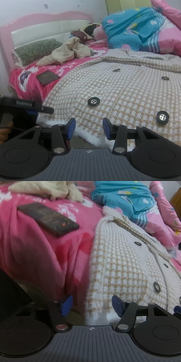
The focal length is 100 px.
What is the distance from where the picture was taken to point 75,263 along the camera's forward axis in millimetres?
171

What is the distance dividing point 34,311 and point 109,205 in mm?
634

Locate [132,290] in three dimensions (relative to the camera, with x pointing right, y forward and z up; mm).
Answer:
(77, 175, -35)

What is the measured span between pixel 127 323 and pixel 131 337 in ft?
0.040

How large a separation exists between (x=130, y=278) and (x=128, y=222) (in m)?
0.409

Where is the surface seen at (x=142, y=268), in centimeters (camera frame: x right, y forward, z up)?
(11.5, 21.0, 0.8)

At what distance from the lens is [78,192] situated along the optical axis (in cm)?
42.4

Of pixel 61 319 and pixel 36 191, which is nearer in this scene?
pixel 61 319

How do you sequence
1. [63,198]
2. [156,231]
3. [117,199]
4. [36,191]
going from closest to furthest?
1. [36,191]
2. [63,198]
3. [117,199]
4. [156,231]

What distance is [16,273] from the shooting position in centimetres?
22.2

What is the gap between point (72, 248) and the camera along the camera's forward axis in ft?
0.551

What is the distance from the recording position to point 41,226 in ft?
0.539

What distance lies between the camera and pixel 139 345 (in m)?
0.043

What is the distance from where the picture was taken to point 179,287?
28.4cm

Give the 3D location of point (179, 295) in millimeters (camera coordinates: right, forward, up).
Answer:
(289, 238, -75)

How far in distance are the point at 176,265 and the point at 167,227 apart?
388mm

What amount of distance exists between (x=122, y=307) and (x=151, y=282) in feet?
0.461

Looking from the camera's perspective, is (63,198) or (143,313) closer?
(143,313)

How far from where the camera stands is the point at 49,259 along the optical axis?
0.162m

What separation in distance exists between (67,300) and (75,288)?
0.072 meters

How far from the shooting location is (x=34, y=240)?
15.5 cm

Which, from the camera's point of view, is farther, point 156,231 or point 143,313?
point 156,231

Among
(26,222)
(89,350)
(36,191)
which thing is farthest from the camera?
(36,191)
